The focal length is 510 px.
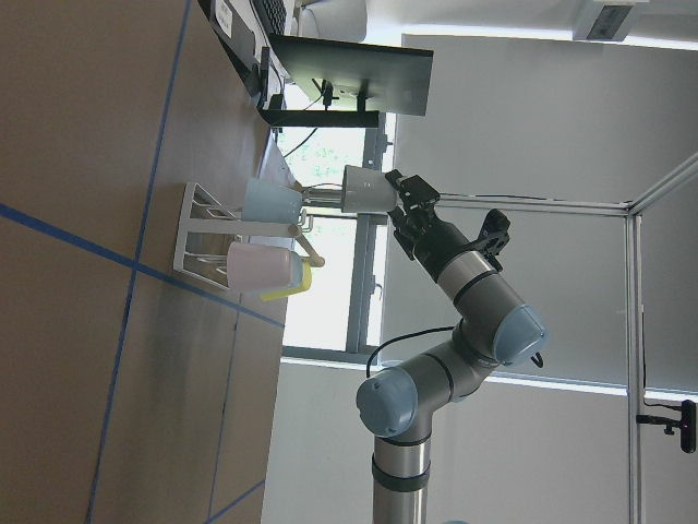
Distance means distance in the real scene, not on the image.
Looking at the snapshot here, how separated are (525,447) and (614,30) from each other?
6.480 ft

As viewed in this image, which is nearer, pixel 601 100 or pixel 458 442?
pixel 458 442

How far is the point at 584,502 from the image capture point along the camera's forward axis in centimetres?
222.8

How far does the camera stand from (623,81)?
264.1cm

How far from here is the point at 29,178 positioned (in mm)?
443

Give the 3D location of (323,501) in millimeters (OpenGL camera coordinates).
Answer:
(-120, -1082, -2321)

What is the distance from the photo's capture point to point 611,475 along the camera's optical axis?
2242 millimetres

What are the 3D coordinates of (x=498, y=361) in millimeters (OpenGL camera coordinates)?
(188, -122, -637)

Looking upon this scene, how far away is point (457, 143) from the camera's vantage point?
2.68 metres

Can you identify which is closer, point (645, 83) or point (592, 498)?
point (592, 498)

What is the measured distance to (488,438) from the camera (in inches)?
90.74

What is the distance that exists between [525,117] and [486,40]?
480 millimetres

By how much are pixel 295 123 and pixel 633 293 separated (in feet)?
3.13

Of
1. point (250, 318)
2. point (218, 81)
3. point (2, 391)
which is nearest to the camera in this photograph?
point (2, 391)

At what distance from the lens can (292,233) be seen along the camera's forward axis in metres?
0.71

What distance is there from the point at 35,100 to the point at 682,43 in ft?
10.09

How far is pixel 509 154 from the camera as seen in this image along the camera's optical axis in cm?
263.9

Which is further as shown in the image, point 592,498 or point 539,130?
point 539,130

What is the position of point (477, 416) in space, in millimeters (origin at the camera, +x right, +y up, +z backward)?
(585, -694, -2327)

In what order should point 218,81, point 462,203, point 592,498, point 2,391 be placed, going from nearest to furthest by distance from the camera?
point 2,391 → point 218,81 → point 462,203 → point 592,498

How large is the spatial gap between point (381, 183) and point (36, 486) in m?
0.54

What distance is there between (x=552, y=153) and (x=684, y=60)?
85.6cm

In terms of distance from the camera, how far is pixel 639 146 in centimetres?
258.3
